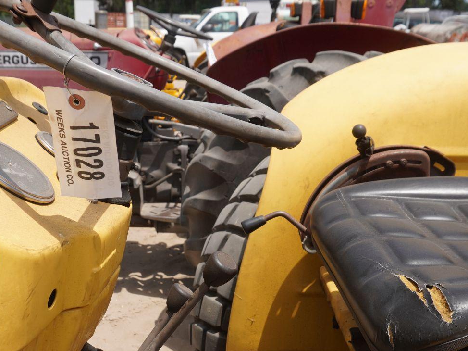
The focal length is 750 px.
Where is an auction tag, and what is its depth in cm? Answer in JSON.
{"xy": [83, 144], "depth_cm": 109.6}
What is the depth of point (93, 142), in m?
1.097
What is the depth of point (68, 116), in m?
1.074
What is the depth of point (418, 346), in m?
1.128
